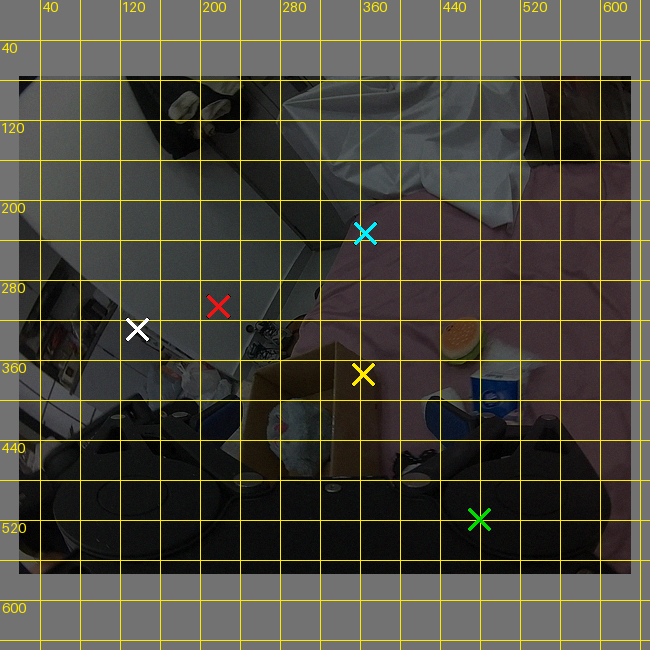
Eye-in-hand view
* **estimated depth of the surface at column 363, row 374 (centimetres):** 34.1
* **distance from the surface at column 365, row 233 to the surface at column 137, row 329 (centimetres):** 139.9
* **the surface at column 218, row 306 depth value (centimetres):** 135.8
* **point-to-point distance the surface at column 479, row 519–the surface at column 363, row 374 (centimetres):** 30.2
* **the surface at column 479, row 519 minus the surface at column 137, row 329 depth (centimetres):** -129.8
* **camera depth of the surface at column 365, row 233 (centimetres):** 60.1
